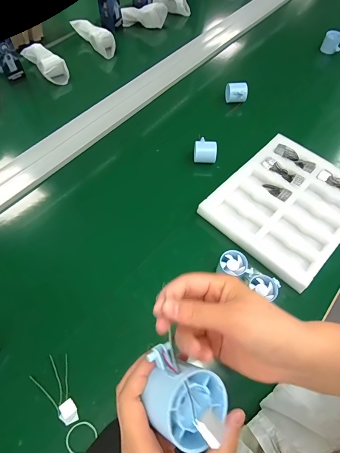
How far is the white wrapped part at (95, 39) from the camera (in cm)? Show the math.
Edges: (73, 20), (112, 57)
Physical size ≈ 18.8 cm
Apparent size = sqrt((112 - 73)^2 + (57 - 20)^2) = 54 px
Focal length ≈ 300 px
Distance from the camera = focal length * physical size / apparent size = 300 * 18.8 / 54 = 104.4 cm
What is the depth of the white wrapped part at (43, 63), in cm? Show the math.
Edges: (29, 45), (68, 83)
Physical size ≈ 17.5 cm
Apparent size = sqrt((68 - 29)^2 + (83 - 45)^2) = 54 px
Distance from the camera = focal length * physical size / apparent size = 300 * 17.5 / 54 = 97.2 cm
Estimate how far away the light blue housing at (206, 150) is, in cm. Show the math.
Edges: (203, 137), (203, 163)
Physical size ≈ 7.0 cm
Apparent size = 163 - 137 = 26 px
Distance from the camera = focal length * physical size / apparent size = 300 * 7.0 / 26 = 80.8 cm
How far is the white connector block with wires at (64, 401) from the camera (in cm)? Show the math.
Edges: (51, 355), (64, 425)
Physical size ≈ 12.0 cm
Apparent size = sqrt((64 - 51)^2 + (425 - 355)^2) = 71 px
Distance from the camera = focal length * physical size / apparent size = 300 * 12.0 / 71 = 50.7 cm
